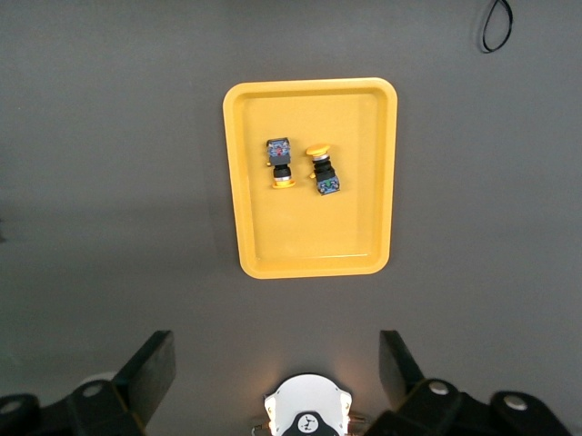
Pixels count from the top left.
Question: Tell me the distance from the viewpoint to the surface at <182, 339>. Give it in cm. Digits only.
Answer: 71.8

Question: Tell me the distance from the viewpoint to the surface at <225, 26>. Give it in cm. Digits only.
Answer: 52.3

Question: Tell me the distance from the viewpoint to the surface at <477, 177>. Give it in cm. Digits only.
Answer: 60.5

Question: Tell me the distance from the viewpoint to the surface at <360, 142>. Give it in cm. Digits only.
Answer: 58.2

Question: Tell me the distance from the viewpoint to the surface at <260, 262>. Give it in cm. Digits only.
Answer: 64.9

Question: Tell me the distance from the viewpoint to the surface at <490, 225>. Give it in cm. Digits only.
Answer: 63.5

